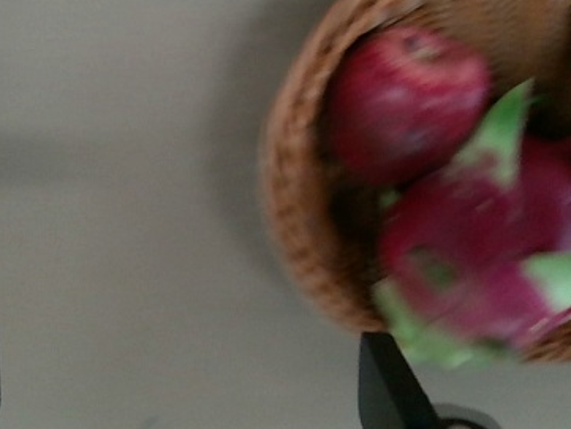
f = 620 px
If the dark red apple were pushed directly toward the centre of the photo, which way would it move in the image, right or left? left
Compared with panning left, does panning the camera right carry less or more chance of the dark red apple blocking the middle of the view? more
